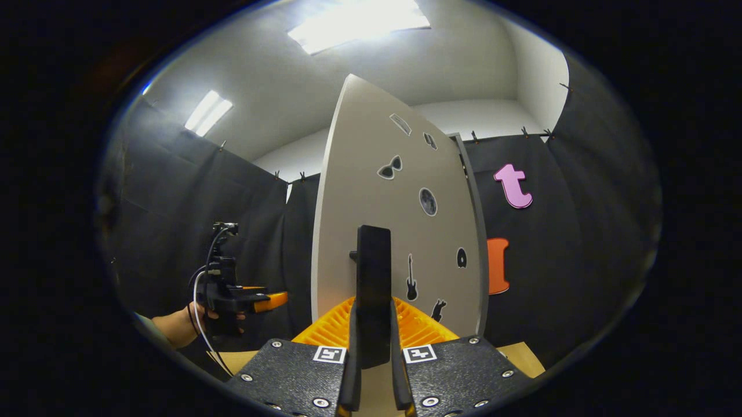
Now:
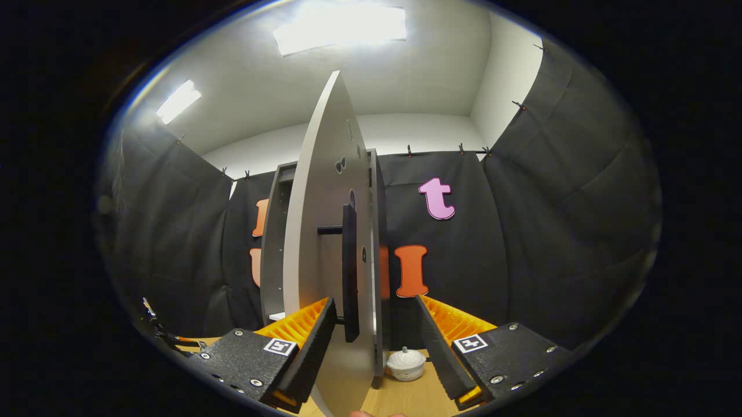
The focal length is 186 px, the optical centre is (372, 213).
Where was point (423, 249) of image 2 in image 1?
[505, 241]
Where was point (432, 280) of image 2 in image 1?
[513, 275]
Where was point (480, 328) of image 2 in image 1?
on the gripper
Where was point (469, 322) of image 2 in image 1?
on the gripper
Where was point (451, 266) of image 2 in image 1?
[531, 258]
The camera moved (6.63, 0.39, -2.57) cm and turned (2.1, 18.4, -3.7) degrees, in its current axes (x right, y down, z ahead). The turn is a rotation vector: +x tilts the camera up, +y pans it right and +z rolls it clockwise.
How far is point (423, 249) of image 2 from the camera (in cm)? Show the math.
In image 1: (505, 241)
Lens distortion: too large to triangulate
Depth by eye ≈ 58.1 cm
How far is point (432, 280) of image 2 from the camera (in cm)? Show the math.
In image 1: (513, 275)
Lens distortion: too large to triangulate
Depth by eye ≈ 54.5 cm
